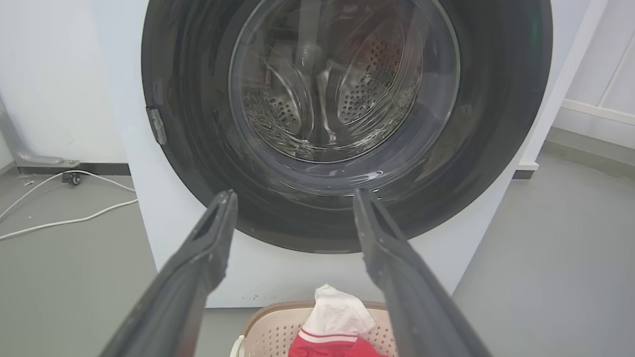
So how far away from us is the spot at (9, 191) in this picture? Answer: around 950mm
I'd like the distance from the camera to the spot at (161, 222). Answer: around 493mm
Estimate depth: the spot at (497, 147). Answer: around 420mm
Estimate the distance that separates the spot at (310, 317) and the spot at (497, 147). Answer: around 389mm
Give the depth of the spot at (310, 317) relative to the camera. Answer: around 504mm
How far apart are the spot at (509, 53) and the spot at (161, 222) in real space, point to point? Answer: around 557mm
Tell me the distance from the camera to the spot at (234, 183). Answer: around 431mm
